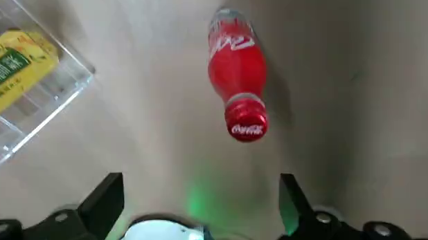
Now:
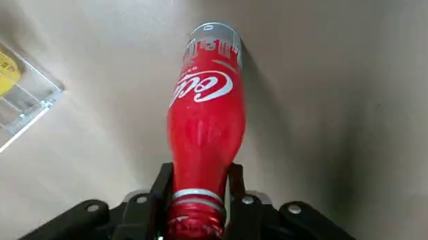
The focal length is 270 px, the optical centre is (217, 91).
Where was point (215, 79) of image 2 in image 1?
[242, 37]
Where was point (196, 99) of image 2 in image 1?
[232, 48]
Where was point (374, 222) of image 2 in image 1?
[362, 191]
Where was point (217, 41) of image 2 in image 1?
[235, 19]
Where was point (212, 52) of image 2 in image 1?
[234, 25]
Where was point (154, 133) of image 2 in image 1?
[172, 112]
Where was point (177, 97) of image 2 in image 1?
[217, 51]
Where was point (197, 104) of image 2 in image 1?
[233, 52]
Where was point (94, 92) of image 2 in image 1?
[122, 74]
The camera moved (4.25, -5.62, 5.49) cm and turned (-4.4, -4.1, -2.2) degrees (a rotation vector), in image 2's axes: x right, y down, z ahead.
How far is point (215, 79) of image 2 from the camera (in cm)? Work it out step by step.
Match in image 1: (242, 37)
Lens distortion: small
With the camera's turn undone = (242, 37) rotated by (4.4, 4.1, 2.2) degrees = (265, 16)
Shift in y = 16 - 79 = -63 px
Pixels from centre = 16 - 91 = -75 px
Depth = (focal length * move down - pixels from centre * move ahead) / shift = (270 * (-5.62) - (-75) * 5.49) / (-63) = (-1517.4 - (-411.75)) / (-63) = -1105.65 / (-63) = 17.6 cm
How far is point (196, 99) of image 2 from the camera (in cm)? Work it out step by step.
Match in image 1: (232, 48)
Lens distortion: small
With the camera's turn undone = (232, 48) rotated by (4.4, 4.1, 2.2) degrees = (254, 27)
Shift in y = 27 - 99 = -72 px
Pixels from centre = 27 - 91 = -64 px
Depth = (focal length * move down - pixels from centre * move ahead) / shift = (270 * (-5.62) - (-64) * 5.49) / (-72) = (-1517.4 - (-351.36)) / (-72) = -1166.04 / (-72) = 16.2 cm
